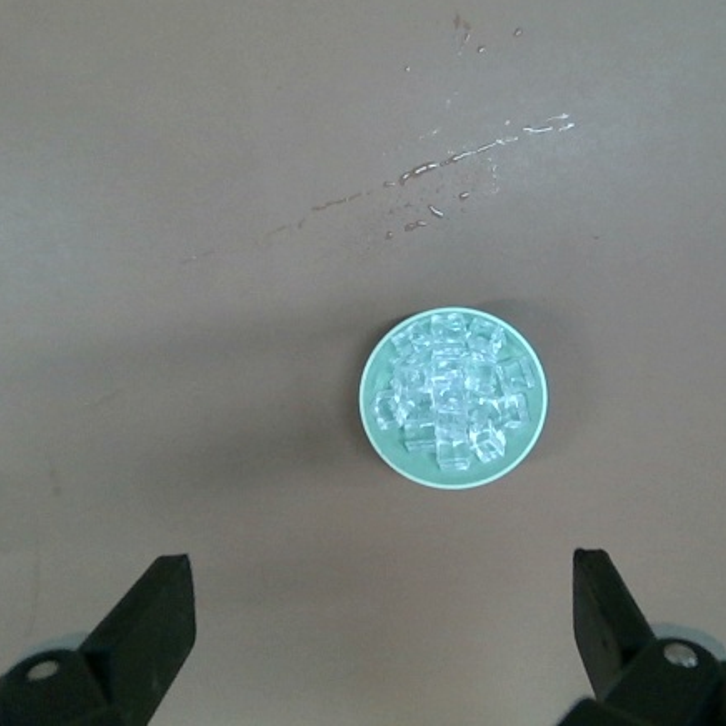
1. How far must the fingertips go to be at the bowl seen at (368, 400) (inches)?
approximately 12.0 inches
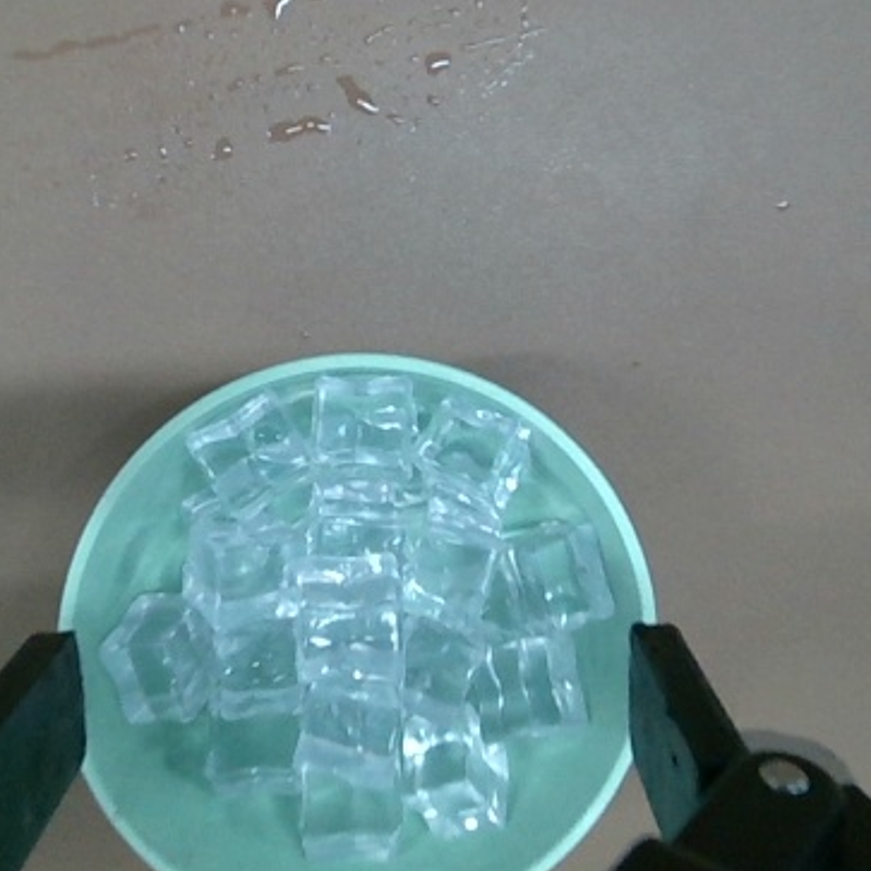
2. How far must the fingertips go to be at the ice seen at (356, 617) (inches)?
approximately 2.3 inches
